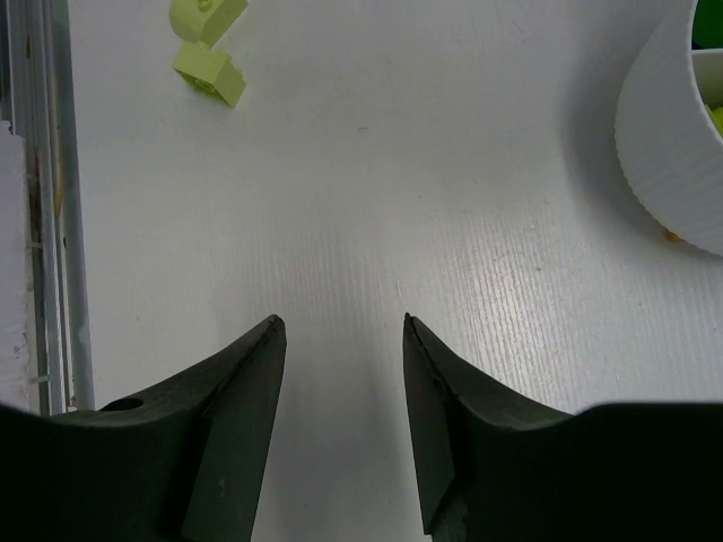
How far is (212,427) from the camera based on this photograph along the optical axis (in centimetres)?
7.8

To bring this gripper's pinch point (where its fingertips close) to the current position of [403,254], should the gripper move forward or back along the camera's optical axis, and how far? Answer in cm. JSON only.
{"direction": "forward", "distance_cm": 12.2}

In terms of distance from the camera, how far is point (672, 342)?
0.803 ft

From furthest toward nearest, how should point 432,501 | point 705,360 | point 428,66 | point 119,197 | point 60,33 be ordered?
1. point 60,33
2. point 119,197
3. point 428,66
4. point 705,360
5. point 432,501

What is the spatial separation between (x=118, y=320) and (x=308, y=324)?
0.431 ft

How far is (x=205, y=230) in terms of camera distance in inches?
11.47

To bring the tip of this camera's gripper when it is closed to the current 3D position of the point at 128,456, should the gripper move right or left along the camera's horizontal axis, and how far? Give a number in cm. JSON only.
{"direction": "left", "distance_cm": 2.1}

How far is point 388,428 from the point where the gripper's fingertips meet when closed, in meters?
0.135

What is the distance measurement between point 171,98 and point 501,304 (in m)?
0.261

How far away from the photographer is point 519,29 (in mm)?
277

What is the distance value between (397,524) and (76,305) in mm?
255

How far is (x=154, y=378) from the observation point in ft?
0.935

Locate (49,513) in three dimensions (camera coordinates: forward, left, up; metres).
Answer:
(0.043, 0.030, -0.023)

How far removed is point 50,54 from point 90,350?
0.756ft

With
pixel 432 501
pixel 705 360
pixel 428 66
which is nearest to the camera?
pixel 432 501

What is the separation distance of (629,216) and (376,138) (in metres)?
0.158

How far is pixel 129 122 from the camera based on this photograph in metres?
0.308

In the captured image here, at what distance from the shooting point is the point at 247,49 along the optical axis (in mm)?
302

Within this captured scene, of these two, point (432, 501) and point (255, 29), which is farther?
point (255, 29)

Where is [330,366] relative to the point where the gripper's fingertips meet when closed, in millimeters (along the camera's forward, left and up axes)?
(120, 13, -38)

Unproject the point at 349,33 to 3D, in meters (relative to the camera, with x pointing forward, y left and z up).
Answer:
(0.293, 0.008, 0.163)

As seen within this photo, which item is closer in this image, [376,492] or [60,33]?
[376,492]

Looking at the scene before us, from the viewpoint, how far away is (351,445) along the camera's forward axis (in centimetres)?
26.3

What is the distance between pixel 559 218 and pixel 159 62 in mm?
290

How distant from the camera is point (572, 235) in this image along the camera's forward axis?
25.9 cm

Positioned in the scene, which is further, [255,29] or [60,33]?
[60,33]

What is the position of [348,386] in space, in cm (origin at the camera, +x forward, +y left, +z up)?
(26.7, 0.8, -6.6)
